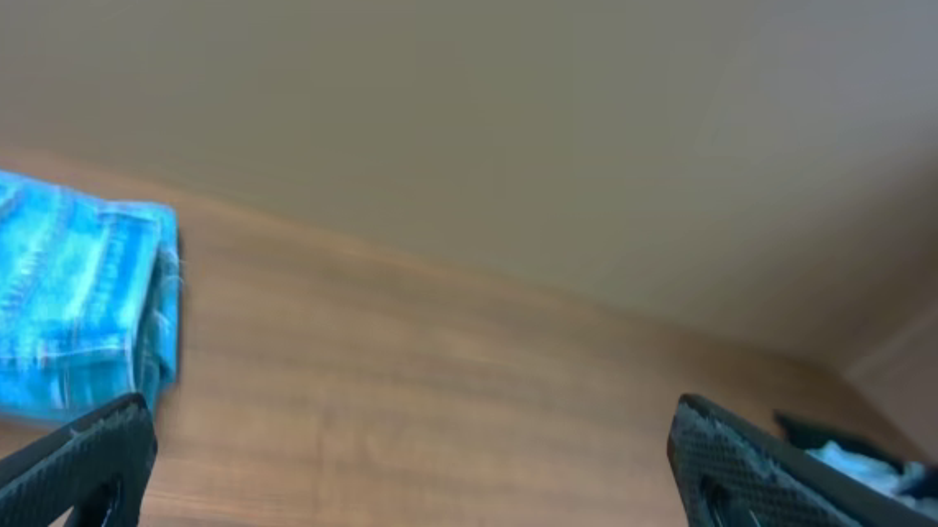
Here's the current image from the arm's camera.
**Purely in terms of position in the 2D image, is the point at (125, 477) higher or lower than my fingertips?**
Lower

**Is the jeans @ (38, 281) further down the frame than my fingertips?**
No

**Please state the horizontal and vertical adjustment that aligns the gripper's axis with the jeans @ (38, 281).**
Left by 10.2 inches and down by 4.6 inches

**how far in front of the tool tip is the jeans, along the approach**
9.4 inches

